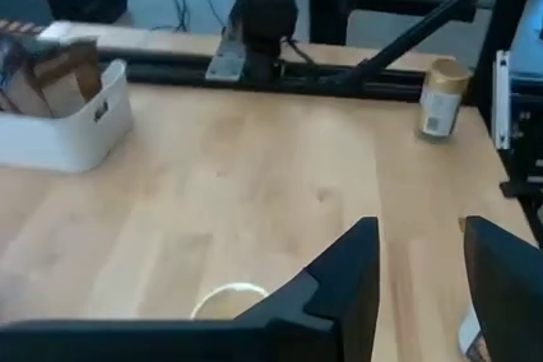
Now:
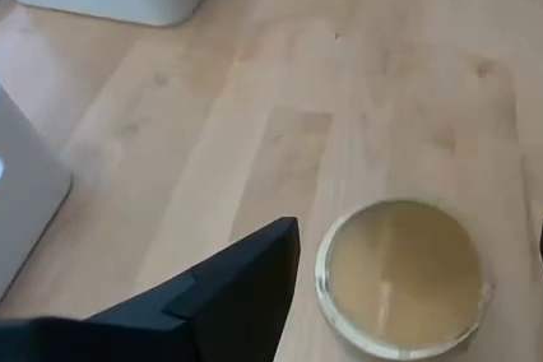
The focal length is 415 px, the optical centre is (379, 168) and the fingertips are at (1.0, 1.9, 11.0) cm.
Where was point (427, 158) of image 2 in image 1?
[280, 262]
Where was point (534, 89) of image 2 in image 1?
[356, 208]
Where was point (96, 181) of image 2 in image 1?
[20, 302]
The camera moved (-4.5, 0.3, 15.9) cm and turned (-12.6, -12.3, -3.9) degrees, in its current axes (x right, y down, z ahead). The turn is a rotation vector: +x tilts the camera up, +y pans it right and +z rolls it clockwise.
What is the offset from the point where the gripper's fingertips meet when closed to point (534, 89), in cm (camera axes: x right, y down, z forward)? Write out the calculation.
Match in image 1: (356, 208)
Lens distortion: small
With the camera's turn undone = (356, 208) rotated by (12.6, 12.3, 3.9) degrees = (446, 117)
Parallax in x = 446 − 534 = -88 px
Pixels from centre = 446 − 379 = 67 px
Depth = (focal length × move right − pixels from centre × move ahead) ÷ parallax = (415 × (-4.5) − 67 × 15.9) ÷ (-88) = (-1867.5 − 1065.3) ÷ (-88) = -2932.8 ÷ (-88) = 33.3 cm
Right of the camera = (x − centre x) × depth ÷ focal length = (534 − 379) × 33.3 ÷ 415 = 12.4 cm
Down from the camera = (y − centre y) × depth ÷ focal length = (89 − 168) × 33.3 ÷ 415 = -6.3 cm
From the fingertips = (right, down, depth) − fingertips = (12.4, -6.3, 33.3) − (1.0, 1.9, 11.0) = (11.4, -8.2, 22.3) cm
Between the fingers? no
